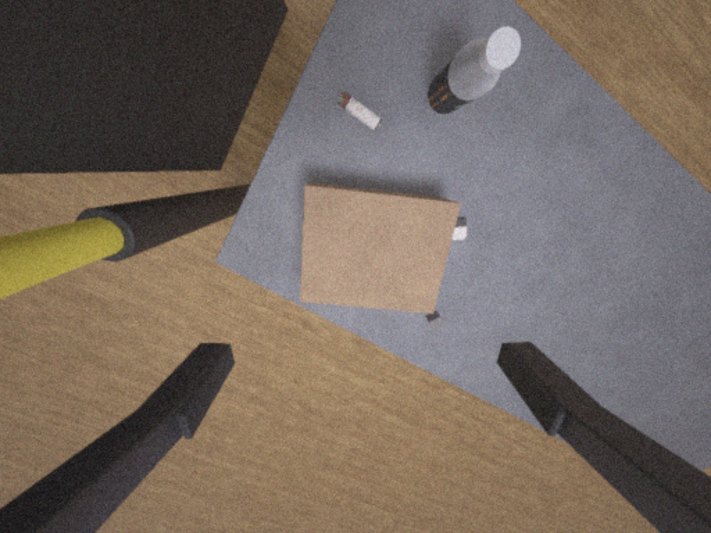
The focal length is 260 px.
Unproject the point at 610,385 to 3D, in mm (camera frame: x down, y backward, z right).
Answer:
(268, -578, 576)

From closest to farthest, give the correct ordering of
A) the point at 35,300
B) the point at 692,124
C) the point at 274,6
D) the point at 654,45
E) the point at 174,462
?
the point at 274,6 → the point at 654,45 → the point at 692,124 → the point at 35,300 → the point at 174,462

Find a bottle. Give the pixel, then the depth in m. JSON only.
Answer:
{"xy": [472, 71], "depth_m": 0.251}

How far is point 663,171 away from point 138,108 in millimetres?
952

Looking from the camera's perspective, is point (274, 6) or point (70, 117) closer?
point (70, 117)

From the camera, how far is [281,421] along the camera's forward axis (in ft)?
4.822

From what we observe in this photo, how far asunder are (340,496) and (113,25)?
2364 mm

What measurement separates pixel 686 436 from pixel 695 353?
0.281 meters

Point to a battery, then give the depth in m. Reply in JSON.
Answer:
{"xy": [360, 111], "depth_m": 0.359}

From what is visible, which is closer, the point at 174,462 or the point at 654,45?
the point at 654,45

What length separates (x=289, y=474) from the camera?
1638 millimetres

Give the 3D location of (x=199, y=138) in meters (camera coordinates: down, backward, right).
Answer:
(-0.376, -0.748, -0.457)

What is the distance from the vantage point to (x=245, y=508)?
5.772ft

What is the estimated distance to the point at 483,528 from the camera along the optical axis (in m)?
1.909

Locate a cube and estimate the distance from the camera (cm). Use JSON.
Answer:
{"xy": [435, 321], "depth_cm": 47.8}

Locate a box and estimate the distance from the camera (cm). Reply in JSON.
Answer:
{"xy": [374, 247], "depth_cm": 36.7}

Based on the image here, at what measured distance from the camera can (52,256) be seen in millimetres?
309

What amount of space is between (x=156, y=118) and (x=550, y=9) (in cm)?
122.2

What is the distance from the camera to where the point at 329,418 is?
1.470 meters

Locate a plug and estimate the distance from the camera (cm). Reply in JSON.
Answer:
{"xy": [460, 228], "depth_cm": 42.4}

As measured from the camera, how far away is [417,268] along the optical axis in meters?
0.380

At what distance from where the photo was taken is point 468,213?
43.2 centimetres
